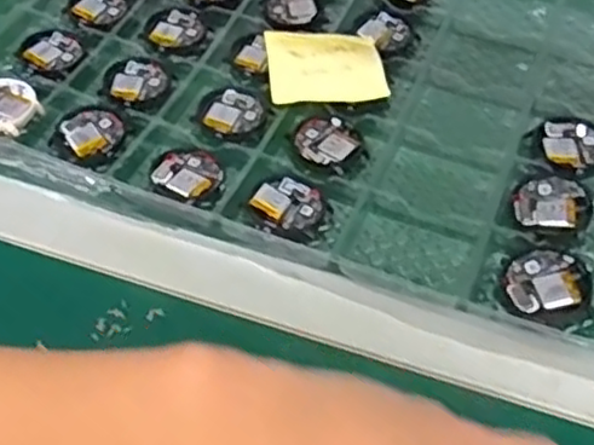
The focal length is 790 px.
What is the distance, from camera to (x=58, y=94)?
50.9 centimetres

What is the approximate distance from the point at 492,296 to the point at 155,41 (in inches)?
11.48

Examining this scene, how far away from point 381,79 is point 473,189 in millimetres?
95

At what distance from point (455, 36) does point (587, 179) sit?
0.148 meters

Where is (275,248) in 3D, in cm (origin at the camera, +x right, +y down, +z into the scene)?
(-1.2, 1.4, 44.3)

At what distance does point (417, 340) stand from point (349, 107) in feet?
0.558

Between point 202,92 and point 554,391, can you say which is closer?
point 554,391

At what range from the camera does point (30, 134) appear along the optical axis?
1.612 ft

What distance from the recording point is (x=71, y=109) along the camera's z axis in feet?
1.668

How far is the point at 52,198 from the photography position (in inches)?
18.04

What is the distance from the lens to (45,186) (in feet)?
1.532

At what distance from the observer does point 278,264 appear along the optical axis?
439 mm

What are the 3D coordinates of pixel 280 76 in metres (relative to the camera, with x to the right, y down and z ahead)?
(-0.011, -0.096, 0.517)

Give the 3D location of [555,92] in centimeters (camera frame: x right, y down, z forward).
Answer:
(17.5, -8.9, 54.1)

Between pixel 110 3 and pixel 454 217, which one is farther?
pixel 110 3

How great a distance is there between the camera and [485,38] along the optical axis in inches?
22.30

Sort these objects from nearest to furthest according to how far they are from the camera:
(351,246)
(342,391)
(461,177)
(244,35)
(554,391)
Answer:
(342,391)
(554,391)
(351,246)
(461,177)
(244,35)

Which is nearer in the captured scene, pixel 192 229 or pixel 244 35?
pixel 192 229

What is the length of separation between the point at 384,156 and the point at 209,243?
126 millimetres

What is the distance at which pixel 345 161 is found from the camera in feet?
1.602

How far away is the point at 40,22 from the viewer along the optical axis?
1.836ft

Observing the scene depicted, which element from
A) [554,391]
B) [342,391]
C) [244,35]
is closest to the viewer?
[342,391]

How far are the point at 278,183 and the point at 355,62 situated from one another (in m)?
0.116
